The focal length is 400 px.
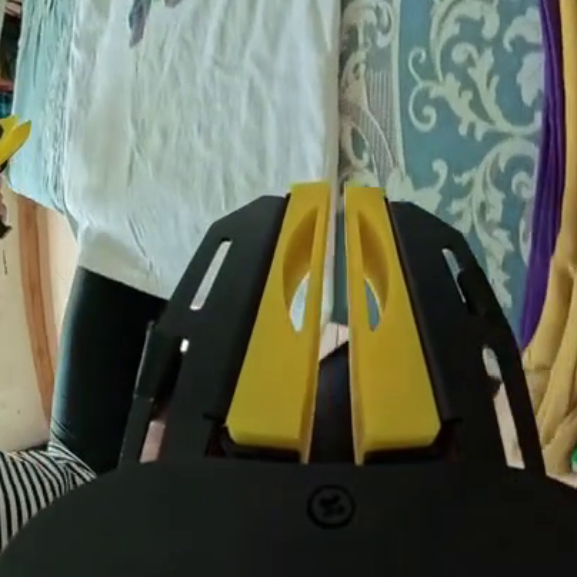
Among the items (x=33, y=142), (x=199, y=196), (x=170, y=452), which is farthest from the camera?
(x=33, y=142)

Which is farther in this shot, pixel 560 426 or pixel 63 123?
pixel 63 123

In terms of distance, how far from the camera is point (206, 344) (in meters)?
0.078

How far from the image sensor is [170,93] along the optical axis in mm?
366

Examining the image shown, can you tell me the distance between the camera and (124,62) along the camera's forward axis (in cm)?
43.6

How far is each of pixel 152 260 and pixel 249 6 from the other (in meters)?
0.277

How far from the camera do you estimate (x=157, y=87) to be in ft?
1.255

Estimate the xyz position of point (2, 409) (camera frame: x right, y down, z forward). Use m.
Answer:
(-2.557, 1.193, 3.097)

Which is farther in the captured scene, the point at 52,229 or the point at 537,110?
the point at 52,229

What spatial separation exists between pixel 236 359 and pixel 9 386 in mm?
4059

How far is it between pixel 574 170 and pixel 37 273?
12.380 ft

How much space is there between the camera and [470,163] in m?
0.191

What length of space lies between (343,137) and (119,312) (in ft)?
1.272

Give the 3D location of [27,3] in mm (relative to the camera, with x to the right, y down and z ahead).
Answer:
(-832, -797, 871)

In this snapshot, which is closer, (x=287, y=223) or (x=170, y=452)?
(x=170, y=452)

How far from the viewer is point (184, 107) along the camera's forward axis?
0.351 m

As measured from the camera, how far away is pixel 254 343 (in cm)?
7.8

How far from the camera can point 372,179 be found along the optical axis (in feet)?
0.770

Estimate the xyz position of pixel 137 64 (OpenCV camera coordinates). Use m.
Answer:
(-0.188, -0.256, 0.411)

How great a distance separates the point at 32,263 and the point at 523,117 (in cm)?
372.2

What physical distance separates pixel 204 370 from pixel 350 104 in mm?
215

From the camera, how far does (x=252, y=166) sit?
0.298m

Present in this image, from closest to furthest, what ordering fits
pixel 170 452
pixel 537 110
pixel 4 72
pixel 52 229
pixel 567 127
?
pixel 170 452
pixel 567 127
pixel 537 110
pixel 4 72
pixel 52 229
